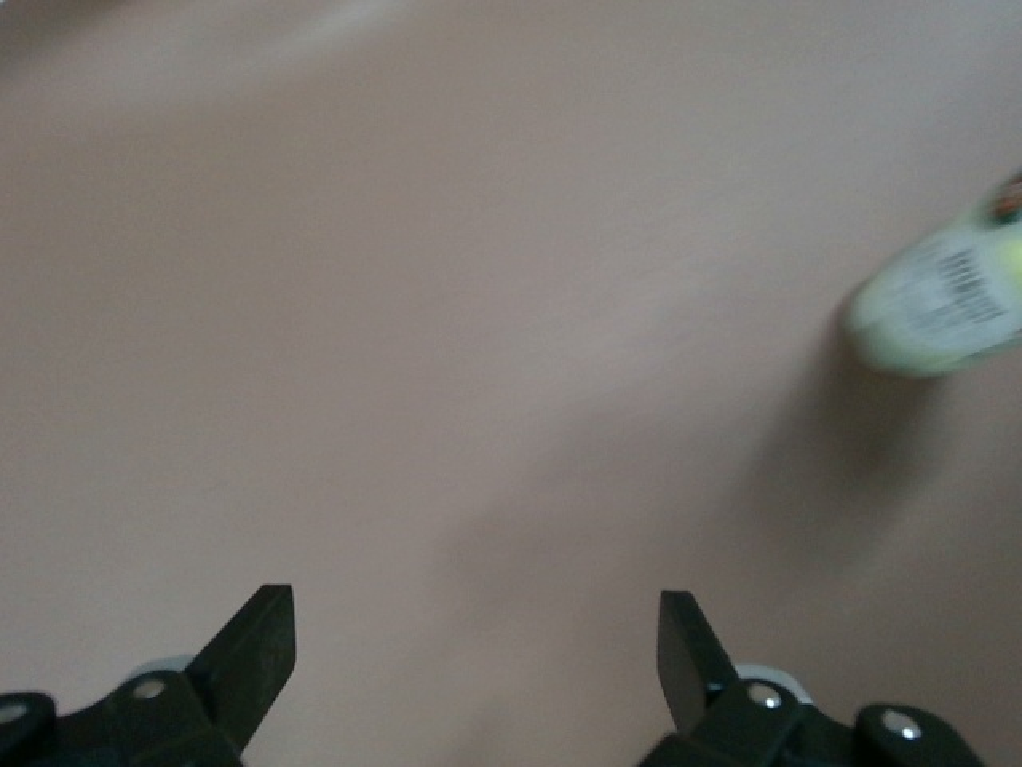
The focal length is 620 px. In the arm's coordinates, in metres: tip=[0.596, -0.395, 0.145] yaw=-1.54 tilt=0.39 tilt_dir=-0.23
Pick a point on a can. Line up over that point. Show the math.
Can: at (942, 298)
Going straight down, the gripper lands at: (466, 600)
Gap right in the image ≈ 0.228 m
Gap up in the image ≈ 0.137 m
Image right, in the arm's axes = (cos(yaw), sin(yaw)) = (cos(-1.54), sin(-1.54)) = (0.031, -1.000)
Image up, in the arm's axes = (-sin(yaw), cos(yaw)) = (1.000, 0.031)
Move = gap right × image right + gap up × image up = 0.228 × (0.031, -1.000) + 0.137 × (1.000, 0.031) = (0.144, -0.224) m
Goal = tip + move = (0.596, -0.395) + (0.144, -0.224) = (0.740, -0.619) m
Length of the move = √(0.144² + (-0.224)²) = 0.266 m
Lined up before the move (within 0.02 m)? 0.266 ≥ 0.02, so no
